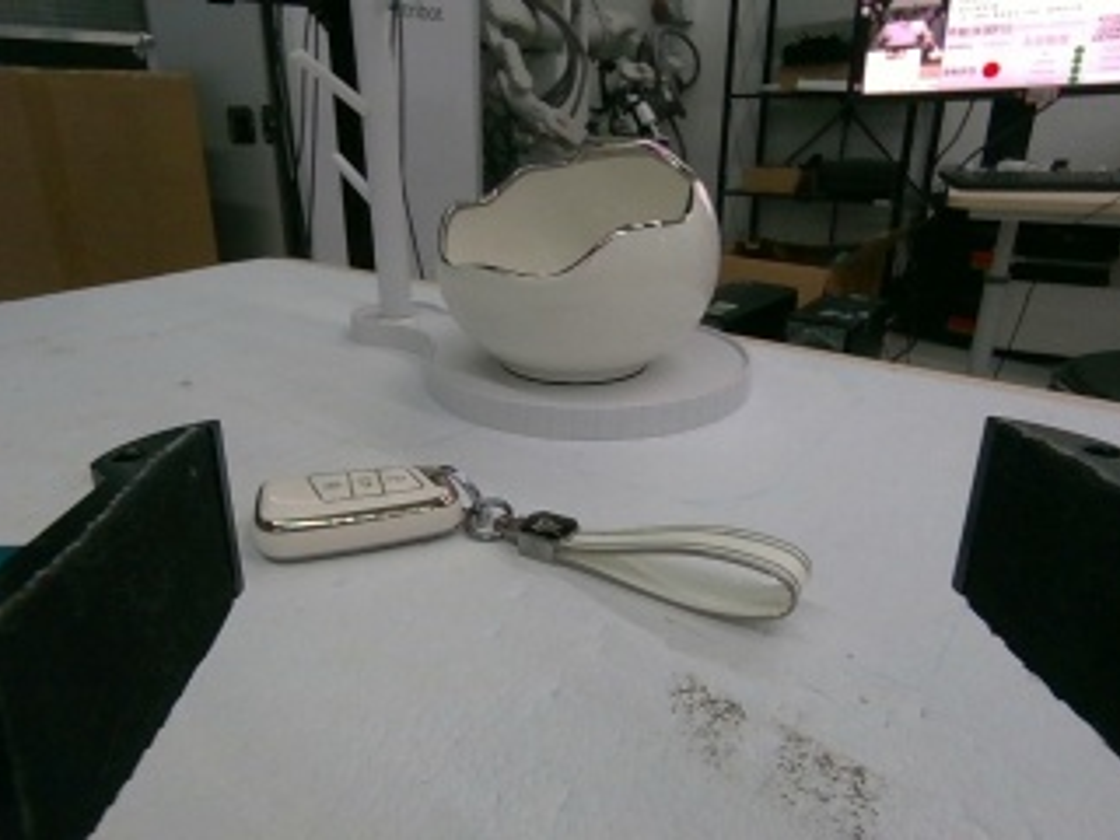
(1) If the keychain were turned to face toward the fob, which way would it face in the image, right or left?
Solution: Left
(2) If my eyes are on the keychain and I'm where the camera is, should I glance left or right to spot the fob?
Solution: Left
